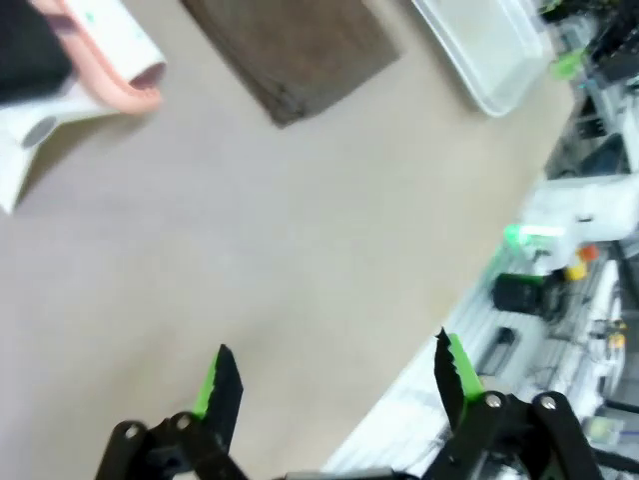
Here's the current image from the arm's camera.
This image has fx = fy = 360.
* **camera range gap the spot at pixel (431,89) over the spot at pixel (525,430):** 28.4 cm
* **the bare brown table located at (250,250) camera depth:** 27.6 cm
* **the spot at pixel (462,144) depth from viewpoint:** 39.9 cm
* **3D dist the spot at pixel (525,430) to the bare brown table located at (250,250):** 23.1 cm
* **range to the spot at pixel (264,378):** 28.7 cm
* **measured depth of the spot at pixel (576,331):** 78.7 cm
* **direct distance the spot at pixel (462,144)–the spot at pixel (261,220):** 26.8 cm
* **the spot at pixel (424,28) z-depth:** 36.3 cm
